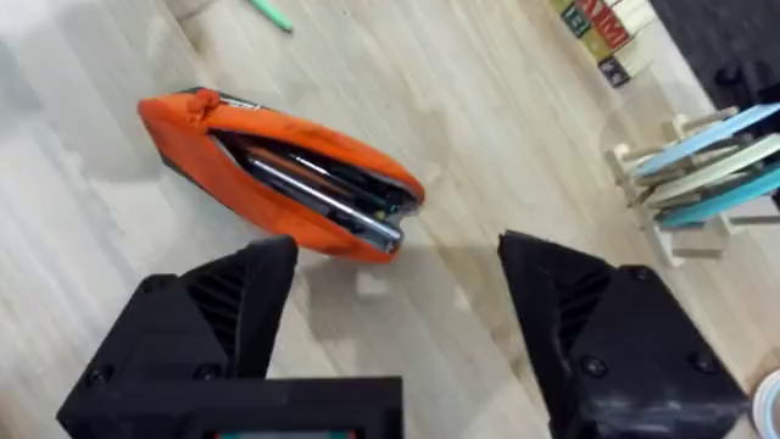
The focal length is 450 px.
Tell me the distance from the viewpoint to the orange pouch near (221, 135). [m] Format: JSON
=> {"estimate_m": 0.329}
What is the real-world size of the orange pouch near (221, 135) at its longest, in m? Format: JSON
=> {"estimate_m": 0.220}
